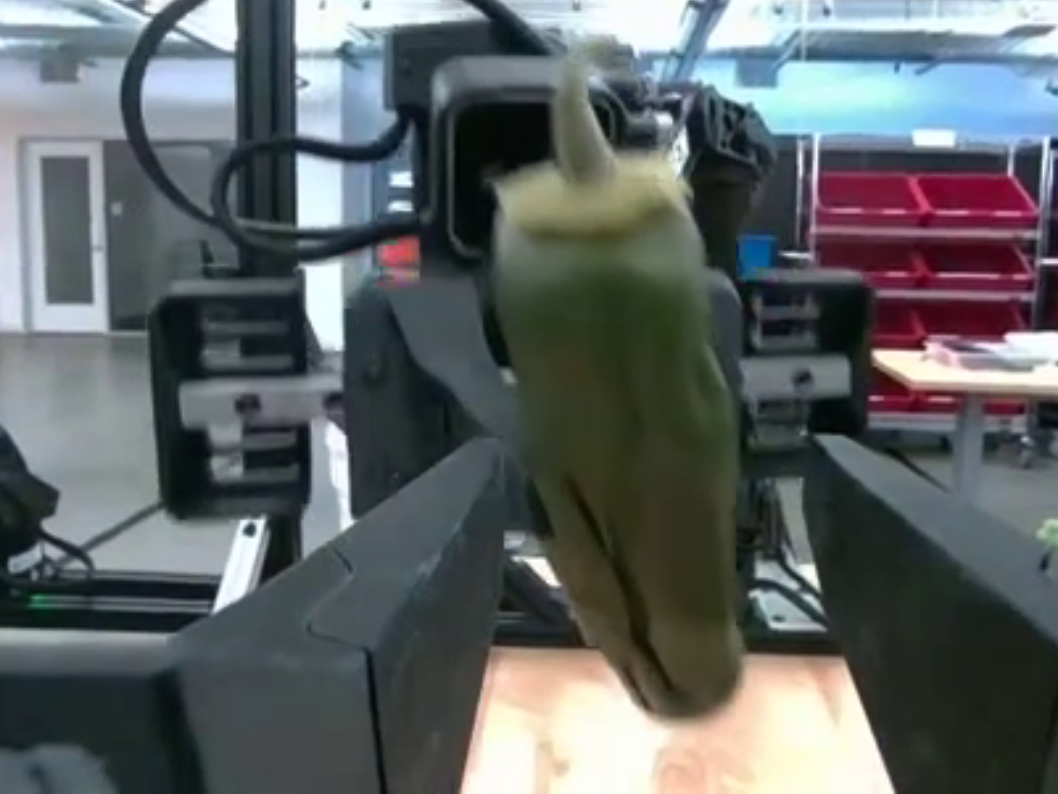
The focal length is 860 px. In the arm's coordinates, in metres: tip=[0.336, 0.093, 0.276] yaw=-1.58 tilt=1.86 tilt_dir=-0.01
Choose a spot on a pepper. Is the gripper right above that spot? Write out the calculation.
Pepper: at (621, 452)
Where the gripper would land: (653, 468)
Gap right in the picture ≈ -0.004 m
Gap up in the picture ≈ 0.005 m
Picture right, in the arm's axes = (cos(yaw), sin(yaw)) = (cos(-1.58), sin(-1.58)) = (-0.009, -1.000)
Picture up, in the arm's axes = (-sin(yaw), cos(yaw)) = (1.000, -0.009)
Move = gap right × picture right + gap up × picture up = -0.004 × (-0.009, -1.000) + 0.005 × (1.000, -0.009) = (0.005, 0.004) m
Goal = tip + move = (0.336, 0.093) + (0.005, 0.004) = (0.341, 0.097) m
Distance to move = √(0.005² + 0.004²) = 0.006 m
Lined up (within 0.02 m)? 0.006 < 0.02, so yes
